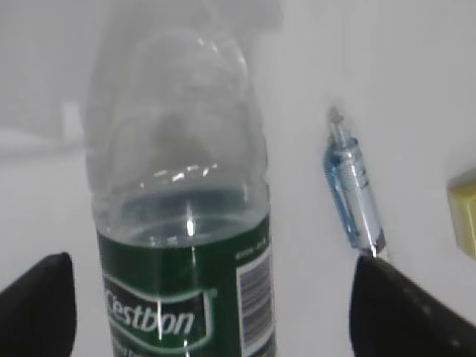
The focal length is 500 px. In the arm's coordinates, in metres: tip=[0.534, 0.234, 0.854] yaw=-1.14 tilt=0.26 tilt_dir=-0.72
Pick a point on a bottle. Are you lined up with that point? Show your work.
Bottle: at (177, 146)
Going straight down, the gripper lands at: (190, 247)
Error right in the image ≈ 0.007 m, after correcting for the viewing angle (in raw pixels, the point is left of the landing spot)
Error up in the image ≈ 0.017 m
Image right, in the arm's axes = (cos(yaw), sin(yaw)) = (cos(-1.14), sin(-1.14)) = (0.418, -0.909)
Image up, in the arm's axes = (-sin(yaw), cos(yaw)) = (0.909, 0.418)
Move = error right × image right + error up × image up = 0.007 × (0.418, -0.909) + 0.017 × (0.909, 0.418) = (0.018, 0.001) m
Goal = tip + move = (0.534, 0.234) + (0.018, 0.001) = (0.552, 0.235) m
Length of the move = √(0.018² + 0.001²) = 0.018 m
Lined up (within 0.02 m)? 0.018 < 0.02, so yes
